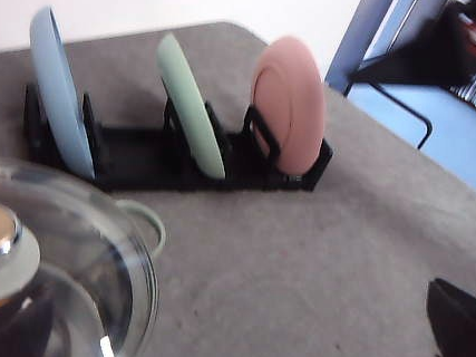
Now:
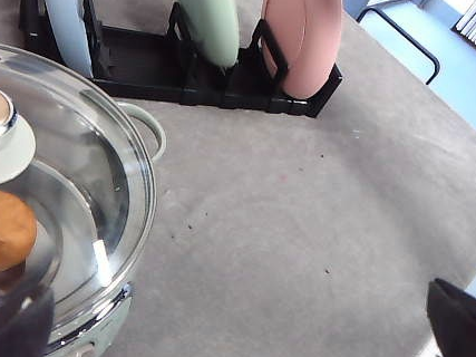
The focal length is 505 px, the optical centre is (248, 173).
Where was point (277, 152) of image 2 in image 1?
[276, 229]
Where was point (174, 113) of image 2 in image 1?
[174, 201]
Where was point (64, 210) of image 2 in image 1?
[71, 311]
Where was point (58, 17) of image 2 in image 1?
[58, 125]
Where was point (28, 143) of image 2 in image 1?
[33, 254]
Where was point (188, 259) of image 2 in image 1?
[197, 347]
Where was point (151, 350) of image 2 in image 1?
out of view
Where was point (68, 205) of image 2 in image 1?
[75, 306]
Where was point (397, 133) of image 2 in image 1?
[393, 198]
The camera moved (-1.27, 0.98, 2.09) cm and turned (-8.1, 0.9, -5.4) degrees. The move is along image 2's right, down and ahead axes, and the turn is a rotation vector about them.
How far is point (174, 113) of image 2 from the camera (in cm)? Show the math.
Match in image 1: (174, 201)
Lens distortion: small
Without the rotation = (174, 201) rotated by (8.1, -0.9, 5.4) degrees = (167, 122)
Shift in y = 122 − 113 = 9 px, too small to triangulate
Estimated depth ≈ 65.1 cm
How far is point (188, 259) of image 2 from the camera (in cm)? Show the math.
Match in image 1: (197, 347)
Lens distortion: small
Without the rotation = (197, 347) rotated by (8.1, -0.9, 5.4) degrees = (179, 265)
Shift in x = 179 − 188 = -9 px, too small to triangulate
Estimated depth ≈ 51.9 cm
